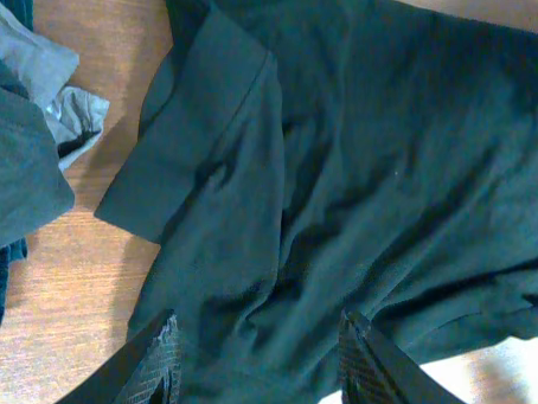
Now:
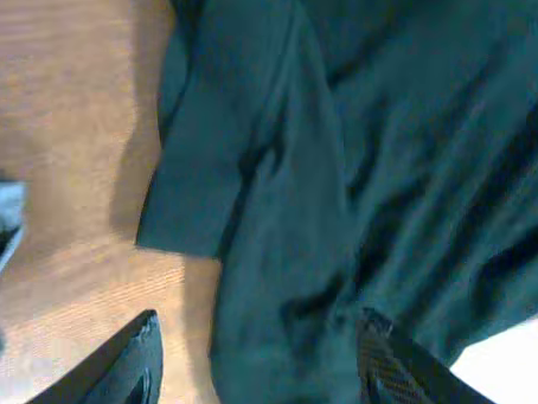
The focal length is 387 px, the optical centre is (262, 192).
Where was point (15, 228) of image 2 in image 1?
[97, 131]
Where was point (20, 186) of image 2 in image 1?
[109, 104]
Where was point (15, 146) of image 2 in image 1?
[108, 78]
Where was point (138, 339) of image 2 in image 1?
on the gripper
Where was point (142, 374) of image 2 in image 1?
on the gripper
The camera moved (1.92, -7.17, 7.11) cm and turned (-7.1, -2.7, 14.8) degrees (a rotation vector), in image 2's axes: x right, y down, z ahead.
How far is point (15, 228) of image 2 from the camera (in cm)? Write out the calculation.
Same point in image 1: (97, 131)
Lens distortion: small
Without the rotation = (97, 131) rotated by (7.1, 2.7, -14.8) degrees = (99, 125)
Shift in y = 125 - 228 = -103 px
Pixels from centre = 125 - 192 = -67 px
Depth = (focal length × move down - pixels from centre × move ahead) / shift = (387 × (-7.17) - (-67) × 7.11) / (-103) = (-2774.79 - (-476.37)) / (-103) = -2298.42 / (-103) = 22.3 cm
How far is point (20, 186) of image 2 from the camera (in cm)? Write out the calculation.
Same point in image 1: (109, 104)
Lens distortion: small
Without the rotation = (109, 104) rotated by (7.1, 2.7, -14.8) degrees = (102, 95)
Shift in y = 95 - 186 = -91 px
Pixels from centre = 95 - 192 = -97 px
Depth = (focal length × move down - pixels from centre × move ahead) / shift = (387 × (-7.17) - (-97) × 7.11) / (-91) = (-2774.79 - (-689.67)) / (-91) = -2085.12 / (-91) = 22.9 cm
